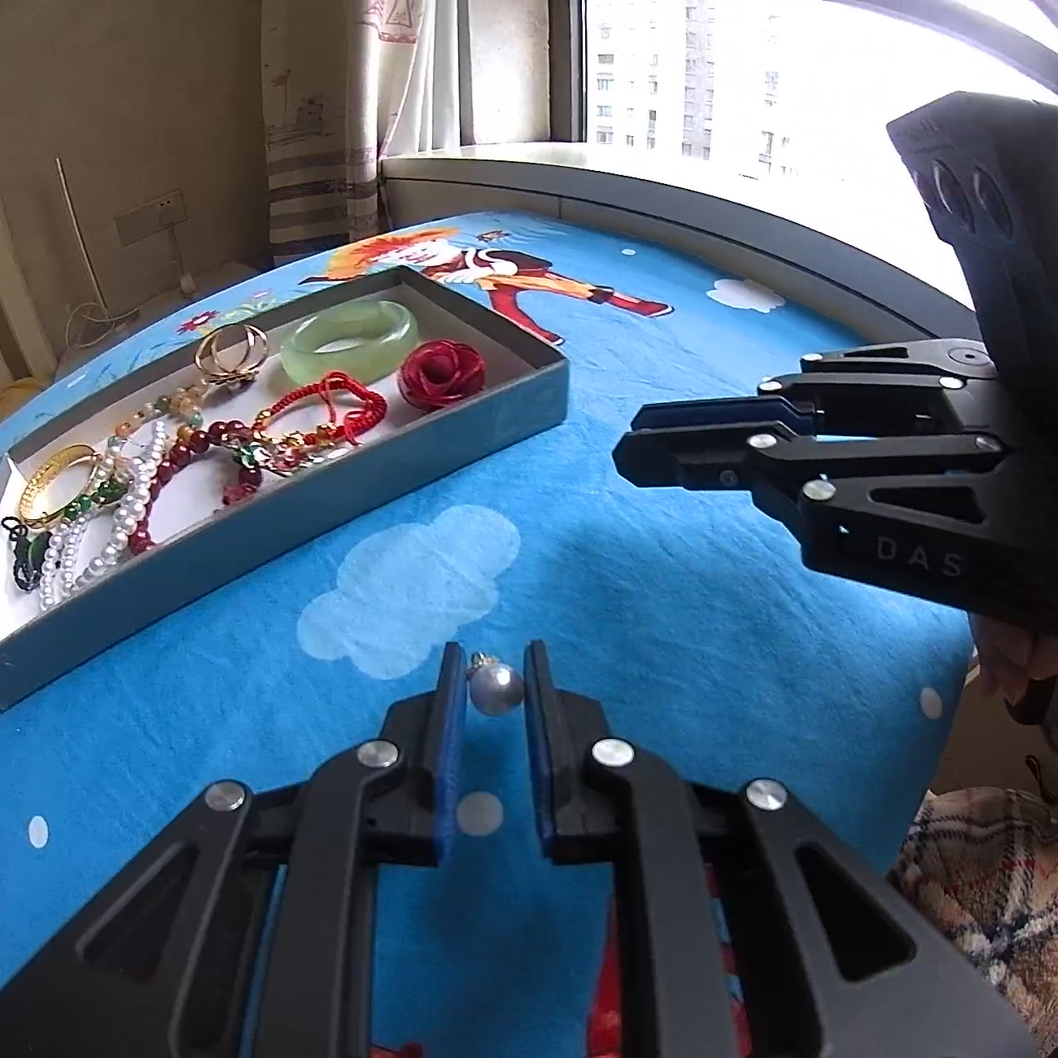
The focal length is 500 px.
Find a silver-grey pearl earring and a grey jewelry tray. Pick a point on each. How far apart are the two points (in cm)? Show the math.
Silver-grey pearl earring: at (496, 692), depth ≈ 11.3 cm
Grey jewelry tray: at (264, 526), depth ≈ 16.0 cm
Difference in the image plane ≈ 8.9 cm
Depth difference = 16.0 - 11.3 = 4.7 cm
Distance = √(difference in the image plane² + depth difference²) = √(8.9² + 4.7²) = 10.1 cm
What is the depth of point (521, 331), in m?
0.218
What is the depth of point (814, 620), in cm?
14.9
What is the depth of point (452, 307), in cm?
26.2
